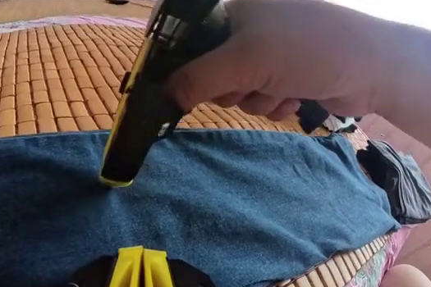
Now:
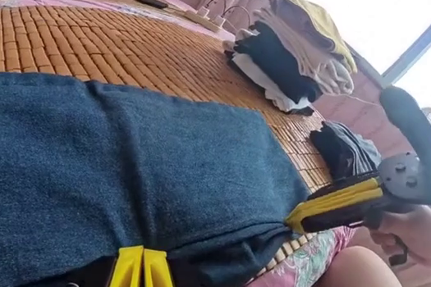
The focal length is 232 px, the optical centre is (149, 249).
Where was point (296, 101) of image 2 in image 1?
[343, 120]
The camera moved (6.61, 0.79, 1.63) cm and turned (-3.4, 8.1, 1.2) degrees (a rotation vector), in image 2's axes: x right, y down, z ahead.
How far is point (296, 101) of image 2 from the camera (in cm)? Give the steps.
In image 1: (343, 120)
Lens distortion: too large to triangulate
Estimated depth ≈ 50.8 cm
